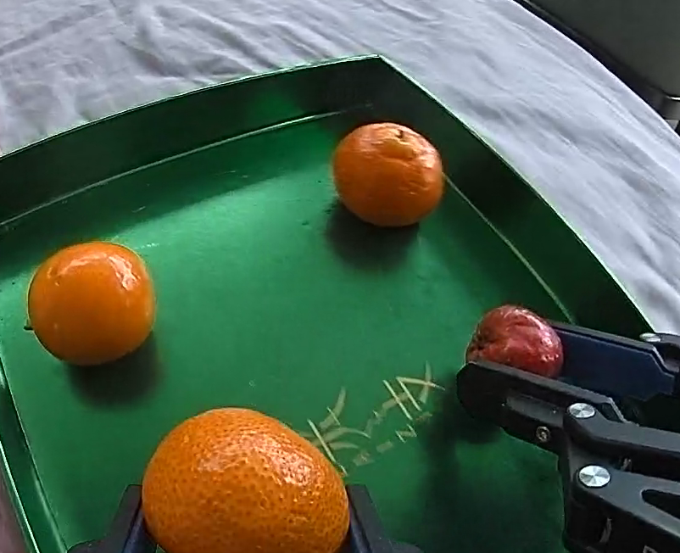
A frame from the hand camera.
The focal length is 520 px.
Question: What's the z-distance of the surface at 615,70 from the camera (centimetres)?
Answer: 79.7 cm

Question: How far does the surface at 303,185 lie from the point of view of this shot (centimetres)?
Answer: 22.8 cm

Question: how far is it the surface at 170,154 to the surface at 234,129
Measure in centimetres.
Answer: 3.3 cm

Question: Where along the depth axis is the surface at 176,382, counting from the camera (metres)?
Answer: 0.161 m

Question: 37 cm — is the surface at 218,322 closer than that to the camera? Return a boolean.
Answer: true

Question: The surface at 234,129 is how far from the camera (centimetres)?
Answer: 23.7 cm

